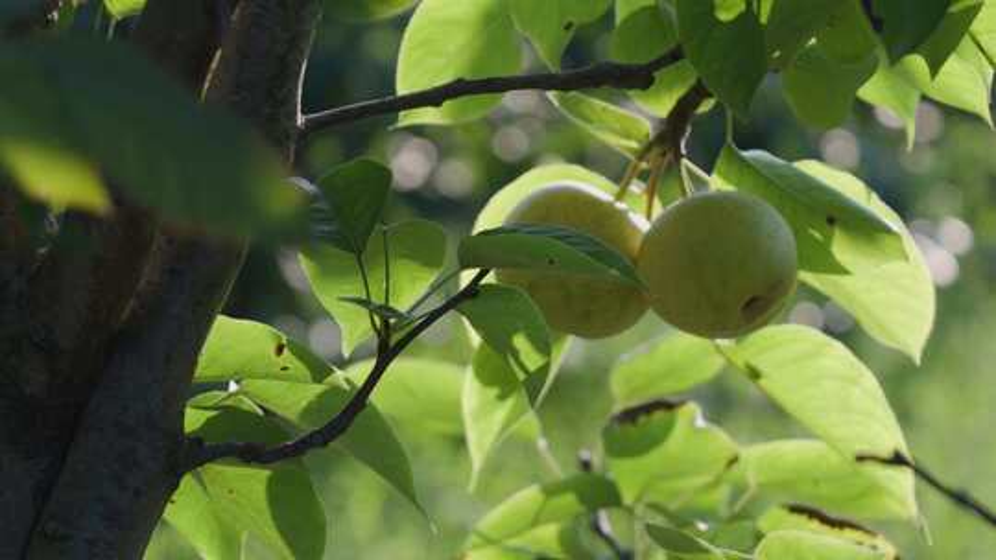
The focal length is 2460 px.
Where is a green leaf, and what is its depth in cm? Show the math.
Position in the image: (880, 286)
Edge pixels: (825, 164), (917, 361)
Apparent span = √((917 − 825)² + (361 − 164)²) = 217 px
Actual span ≈ 9.3 cm
Depth = focal length × actual span / apparent span = 2460 × 9.3 / 217 = 105.4 cm
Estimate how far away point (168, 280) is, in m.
0.85
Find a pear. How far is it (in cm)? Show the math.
Position in the image: (718, 264)
Edge pixels: (640, 275), (795, 255)
Apparent span = √((795 − 640)² + (275 − 255)²) = 156 px
Actual span ≈ 6.3 cm
Depth = focal length × actual span / apparent span = 2460 × 6.3 / 156 = 99.3 cm
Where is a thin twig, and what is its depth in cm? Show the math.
Position in the image: (497, 85)
Edge pixels: (301, 122), (681, 56)
Apparent span = √((681 − 301)² + (122 − 56)²) = 386 px
Actual span ≈ 14.3 cm
Depth = focal length × actual span / apparent span = 2460 × 14.3 / 386 = 91.1 cm
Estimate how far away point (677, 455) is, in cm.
112.9
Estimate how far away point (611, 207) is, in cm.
104.7
